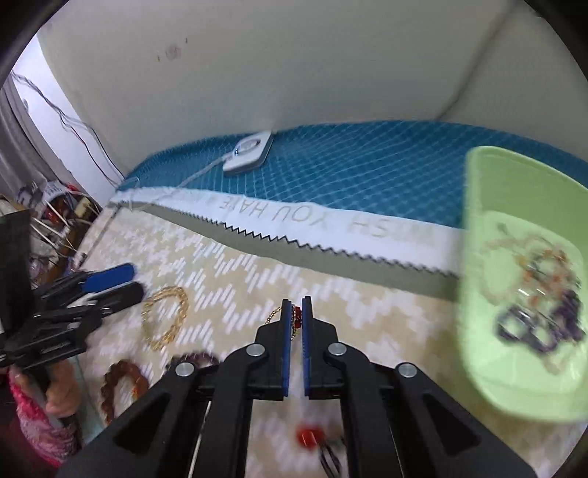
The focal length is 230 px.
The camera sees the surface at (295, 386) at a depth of 11.3 cm.
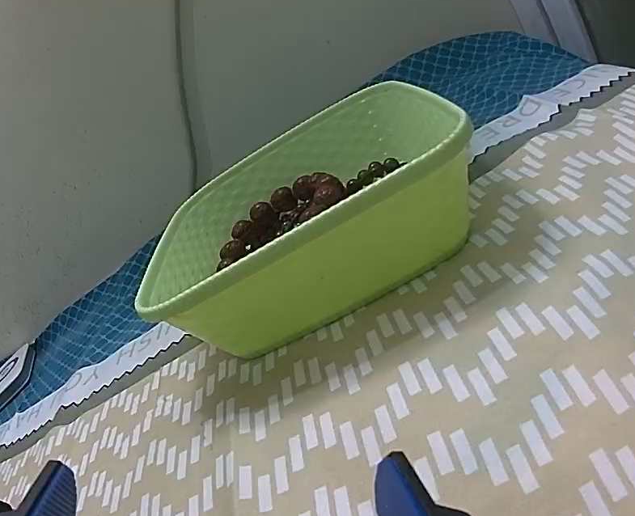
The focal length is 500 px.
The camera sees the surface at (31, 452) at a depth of 27.2 cm.
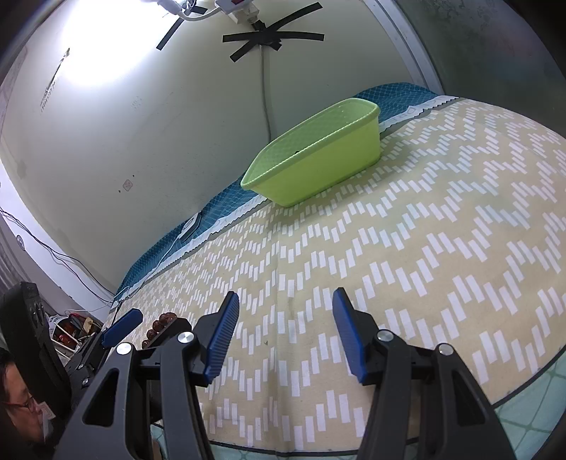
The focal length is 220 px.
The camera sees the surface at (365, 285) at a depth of 12.1 cm.
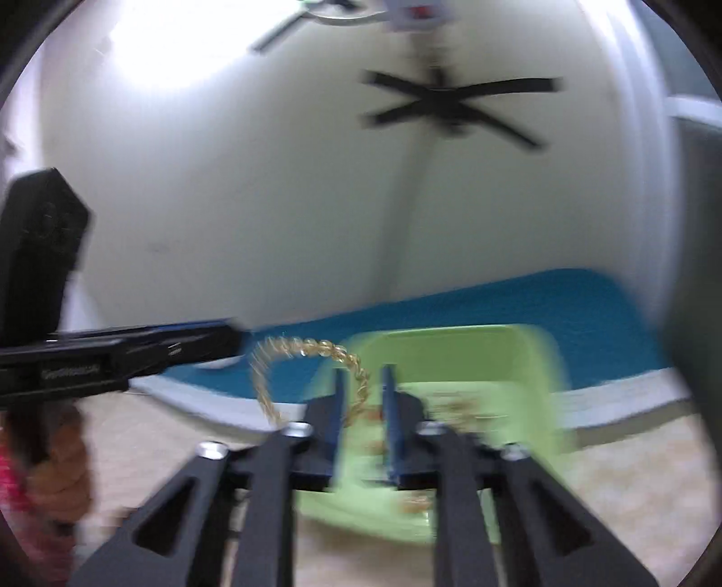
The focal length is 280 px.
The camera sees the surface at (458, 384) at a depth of 23.4 cm.
